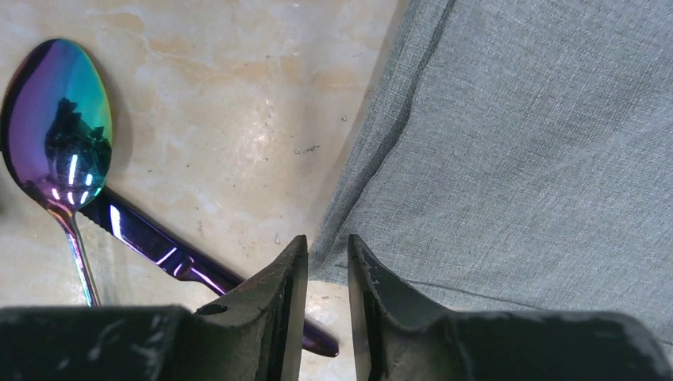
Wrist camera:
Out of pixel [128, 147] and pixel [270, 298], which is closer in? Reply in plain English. It looks like pixel [270, 298] is nearer.
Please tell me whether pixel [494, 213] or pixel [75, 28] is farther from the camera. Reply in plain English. It would be pixel [494, 213].
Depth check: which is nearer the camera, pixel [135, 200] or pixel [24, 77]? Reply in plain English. Pixel [24, 77], I think.
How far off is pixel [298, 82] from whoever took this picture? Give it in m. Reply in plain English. Looks like 0.143 m.
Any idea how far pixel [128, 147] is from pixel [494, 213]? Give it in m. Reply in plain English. About 0.178 m, straight-line.
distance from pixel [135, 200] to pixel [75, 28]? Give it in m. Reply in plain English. Best guess: 0.076 m.
